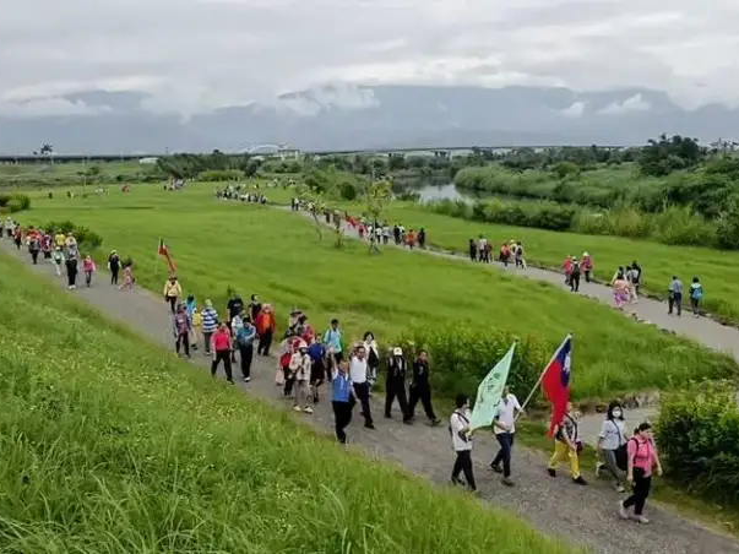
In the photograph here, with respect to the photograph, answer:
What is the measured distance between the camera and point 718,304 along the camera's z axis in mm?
29361

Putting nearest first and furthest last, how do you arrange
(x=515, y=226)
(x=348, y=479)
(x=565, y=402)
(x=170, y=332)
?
(x=348, y=479)
(x=565, y=402)
(x=170, y=332)
(x=515, y=226)

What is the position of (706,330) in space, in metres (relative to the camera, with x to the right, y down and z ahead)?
(10.50, 1.66, 26.46)

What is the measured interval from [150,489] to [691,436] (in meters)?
10.0

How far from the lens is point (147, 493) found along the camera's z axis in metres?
6.14

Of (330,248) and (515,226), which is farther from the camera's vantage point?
(515,226)

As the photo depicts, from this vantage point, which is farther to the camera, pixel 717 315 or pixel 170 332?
pixel 717 315

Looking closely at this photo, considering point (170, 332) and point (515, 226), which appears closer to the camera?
point (170, 332)

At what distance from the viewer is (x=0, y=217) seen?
5637 cm

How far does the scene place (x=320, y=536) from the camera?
19.8 ft

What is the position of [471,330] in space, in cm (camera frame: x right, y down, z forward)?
(230, 120, 1919)

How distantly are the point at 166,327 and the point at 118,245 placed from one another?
20.7 meters

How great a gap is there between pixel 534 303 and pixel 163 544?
2473 centimetres

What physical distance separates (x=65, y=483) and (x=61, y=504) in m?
0.28

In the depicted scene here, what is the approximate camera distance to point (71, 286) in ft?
96.3

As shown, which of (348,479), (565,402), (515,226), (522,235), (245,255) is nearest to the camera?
(348,479)

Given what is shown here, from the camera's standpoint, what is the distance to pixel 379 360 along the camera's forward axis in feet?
64.4

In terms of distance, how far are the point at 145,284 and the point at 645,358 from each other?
57.8 ft

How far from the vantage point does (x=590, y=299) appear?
30.4m

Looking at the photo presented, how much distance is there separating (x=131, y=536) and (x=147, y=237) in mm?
43974

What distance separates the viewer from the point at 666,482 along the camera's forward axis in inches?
544

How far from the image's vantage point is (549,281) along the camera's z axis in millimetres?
35743

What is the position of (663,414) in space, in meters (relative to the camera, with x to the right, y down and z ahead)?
(4.93, 2.31, 14.25)
